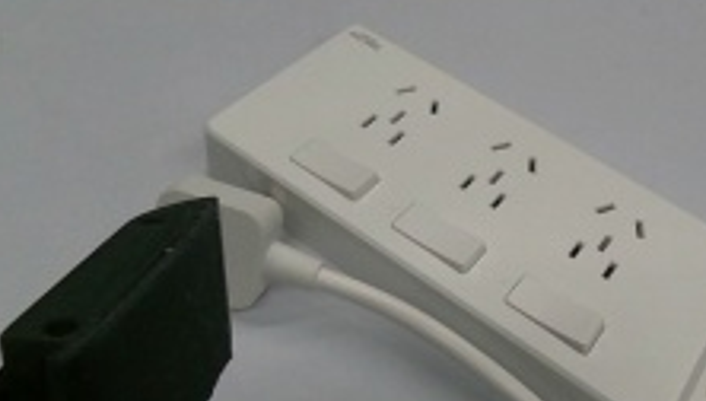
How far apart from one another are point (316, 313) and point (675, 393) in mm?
115

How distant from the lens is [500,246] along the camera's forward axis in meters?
0.222

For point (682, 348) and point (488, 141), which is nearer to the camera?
point (682, 348)

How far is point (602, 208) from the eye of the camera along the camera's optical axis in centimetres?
23.4

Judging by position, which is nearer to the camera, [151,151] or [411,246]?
[411,246]

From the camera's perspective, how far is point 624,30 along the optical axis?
34.2 cm

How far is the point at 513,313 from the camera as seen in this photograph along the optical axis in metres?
0.205

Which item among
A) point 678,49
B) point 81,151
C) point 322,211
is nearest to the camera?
point 322,211

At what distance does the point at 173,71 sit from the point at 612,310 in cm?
20.4

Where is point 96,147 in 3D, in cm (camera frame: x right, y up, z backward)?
(-9.6, 1.9, -27.5)

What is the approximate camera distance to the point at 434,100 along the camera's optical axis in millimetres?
265

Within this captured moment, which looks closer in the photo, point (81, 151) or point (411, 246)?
point (411, 246)

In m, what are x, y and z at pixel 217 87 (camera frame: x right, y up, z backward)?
(-0.055, 0.047, -0.300)

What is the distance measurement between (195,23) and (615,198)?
20.2 centimetres

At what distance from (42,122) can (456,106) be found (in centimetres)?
15.9

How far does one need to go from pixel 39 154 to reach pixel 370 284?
0.134 m

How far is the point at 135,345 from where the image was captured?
7.8cm

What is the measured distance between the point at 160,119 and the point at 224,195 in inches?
3.33

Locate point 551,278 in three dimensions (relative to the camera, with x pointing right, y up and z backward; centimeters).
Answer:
(6.4, -2.5, -21.5)

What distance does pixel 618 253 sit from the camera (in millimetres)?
222

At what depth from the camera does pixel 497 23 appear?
0.340 metres

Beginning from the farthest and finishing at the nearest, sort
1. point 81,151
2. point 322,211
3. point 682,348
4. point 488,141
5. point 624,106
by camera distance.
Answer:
1. point 624,106
2. point 81,151
3. point 488,141
4. point 322,211
5. point 682,348

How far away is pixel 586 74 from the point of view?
31.8cm
